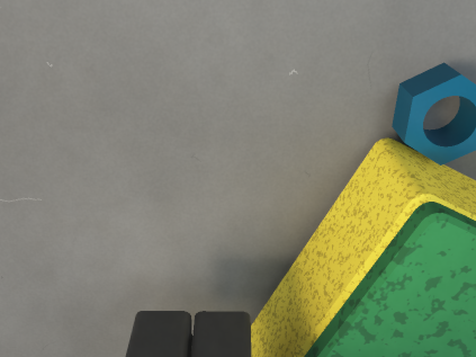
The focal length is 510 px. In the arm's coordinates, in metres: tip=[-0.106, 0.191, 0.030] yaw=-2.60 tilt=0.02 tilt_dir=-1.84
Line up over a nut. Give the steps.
Nut: pixel (458, 130)
Spot straight below the gripper: (199, 277)
Offset right in the picture ~ 0.063 m
Offset up in the picture ~ 0.048 m
Picture right, in the arm's axes = (cos(yaw), sin(yaw)) = (cos(-2.60), sin(-2.60)) = (-0.857, -0.516)
Picture up, in the arm's axes = (-sin(yaw), cos(yaw)) = (0.516, -0.857)
Move = offset right * picture right + offset up * picture up = 0.063 * (-0.857, -0.516) + 0.048 * (0.516, -0.857) = (-0.029, -0.074) m
Goal = tip + move = (-0.106, 0.191) + (-0.029, -0.074) = (-0.135, 0.117) m
Length of the move = sqrt((-0.029)**2 + (-0.074)**2) = 0.079 m
Already lined up (within 0.02 m)? 0.079 >= 0.02, so no
